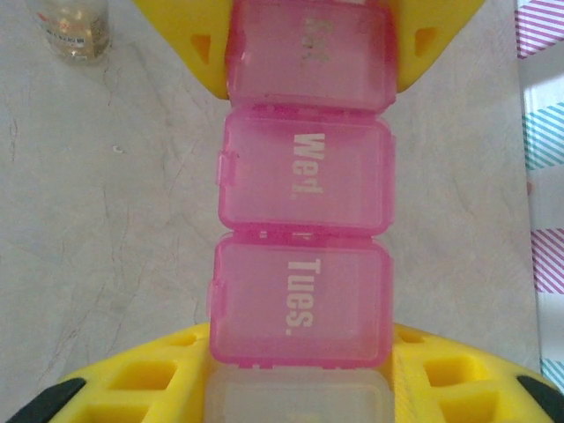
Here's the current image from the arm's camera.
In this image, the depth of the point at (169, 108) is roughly twelve inches.
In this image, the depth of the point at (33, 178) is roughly ten inches.
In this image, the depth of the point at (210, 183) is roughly twelve inches.
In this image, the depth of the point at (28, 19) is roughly eleven inches.
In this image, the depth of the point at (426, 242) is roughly sixteen inches.
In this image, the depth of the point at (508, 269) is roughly eighteen inches.
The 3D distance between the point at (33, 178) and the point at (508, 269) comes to twenty-one inches.
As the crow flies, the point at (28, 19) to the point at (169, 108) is five inches.
